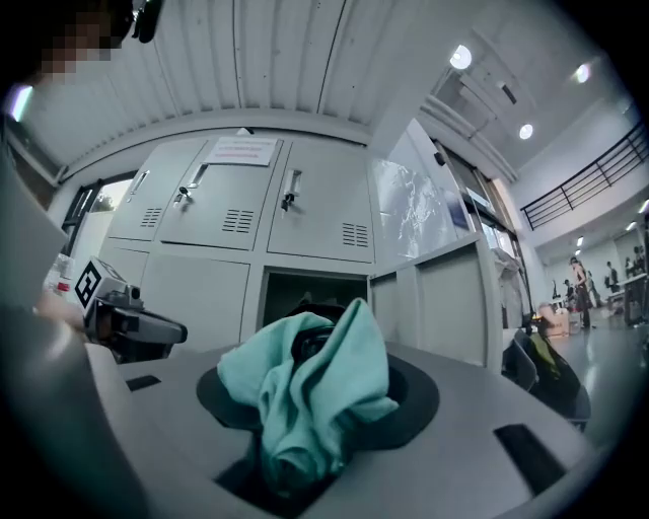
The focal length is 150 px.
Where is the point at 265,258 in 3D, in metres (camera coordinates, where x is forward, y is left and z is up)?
(0.324, 0.128, 0.001)

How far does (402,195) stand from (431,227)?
0.583ft

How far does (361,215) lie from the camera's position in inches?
16.18

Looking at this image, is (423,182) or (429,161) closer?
(423,182)

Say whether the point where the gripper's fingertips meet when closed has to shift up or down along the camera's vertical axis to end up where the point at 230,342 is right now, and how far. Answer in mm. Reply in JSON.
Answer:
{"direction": "down", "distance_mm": 112}

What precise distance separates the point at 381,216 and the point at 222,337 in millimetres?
511

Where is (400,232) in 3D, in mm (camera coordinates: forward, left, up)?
(448, -241, 84)

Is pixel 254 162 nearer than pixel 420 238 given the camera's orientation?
Yes

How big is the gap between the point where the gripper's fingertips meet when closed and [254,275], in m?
0.247

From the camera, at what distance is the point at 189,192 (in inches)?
13.06

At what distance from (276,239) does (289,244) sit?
1.30 inches

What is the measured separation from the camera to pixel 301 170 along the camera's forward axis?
1.385ft

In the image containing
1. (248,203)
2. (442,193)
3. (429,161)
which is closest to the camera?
(248,203)

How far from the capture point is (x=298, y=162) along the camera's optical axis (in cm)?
43.1

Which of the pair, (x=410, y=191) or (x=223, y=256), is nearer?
(x=223, y=256)

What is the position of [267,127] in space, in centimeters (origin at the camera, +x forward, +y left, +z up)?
(106.2, 49.8, 117.3)

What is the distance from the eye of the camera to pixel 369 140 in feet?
3.859

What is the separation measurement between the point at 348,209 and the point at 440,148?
3.668 m

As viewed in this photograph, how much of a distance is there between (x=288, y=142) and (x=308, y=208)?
0.302m

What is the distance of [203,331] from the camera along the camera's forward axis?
250mm

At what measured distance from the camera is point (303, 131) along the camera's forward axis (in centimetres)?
113.3

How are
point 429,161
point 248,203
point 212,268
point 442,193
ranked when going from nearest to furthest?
point 212,268 < point 248,203 < point 442,193 < point 429,161

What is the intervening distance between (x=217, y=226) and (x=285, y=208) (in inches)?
6.82

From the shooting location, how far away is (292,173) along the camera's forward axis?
412 mm

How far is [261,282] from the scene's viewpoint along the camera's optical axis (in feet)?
1.006

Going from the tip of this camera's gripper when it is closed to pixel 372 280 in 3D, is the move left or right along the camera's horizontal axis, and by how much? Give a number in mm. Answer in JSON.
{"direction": "right", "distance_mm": 124}

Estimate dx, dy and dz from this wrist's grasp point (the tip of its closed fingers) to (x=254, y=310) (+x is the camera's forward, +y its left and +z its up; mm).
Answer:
(179, 133, -51)
